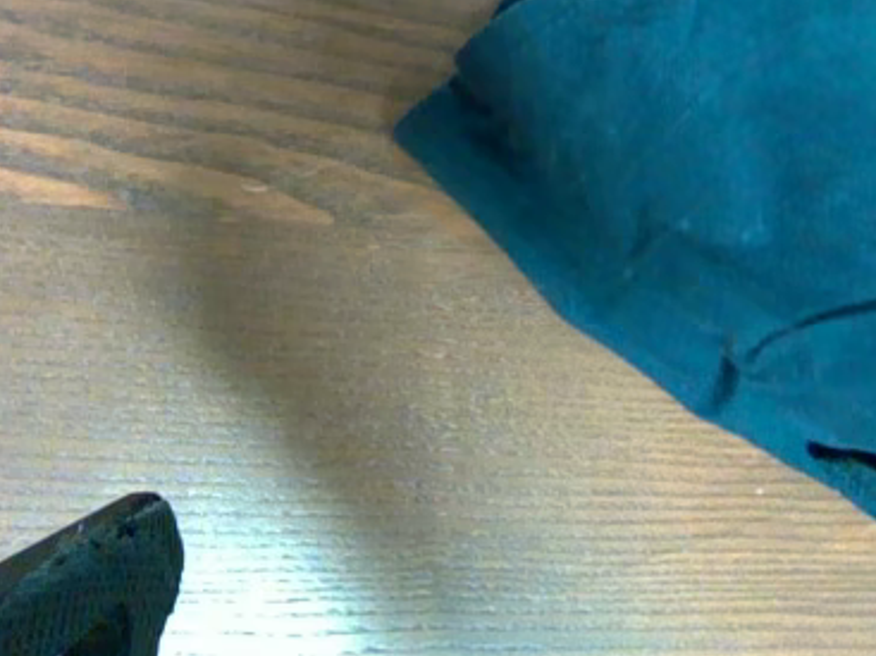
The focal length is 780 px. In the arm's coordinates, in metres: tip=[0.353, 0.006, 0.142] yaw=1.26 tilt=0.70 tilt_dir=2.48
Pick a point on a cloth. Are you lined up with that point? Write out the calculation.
Cloth: pixel (867, 115)
Where the gripper would land, going straight down: (406, 458)
Error right in the image ~ 0.169 m
Error up in the image ~ 0.129 m
Image right, in the arm's axes = (cos(yaw), sin(yaw)) = (cos(1.26), sin(1.26)) = (0.306, 0.952)
Image up, in the arm's axes = (-sin(yaw), cos(yaw)) = (-0.952, 0.306)
Move = error right * image right + error up * image up = 0.169 * (0.306, 0.952) + 0.129 * (-0.952, 0.306) = (-0.071, 0.200) m
Goal = tip + move = (0.353, 0.006) + (-0.071, 0.200) = (0.282, 0.206) m
Length of the move = sqrt((-0.071)**2 + 0.200**2) = 0.212 m
Lined up (within 0.02 m)? 0.212 >= 0.02, so no
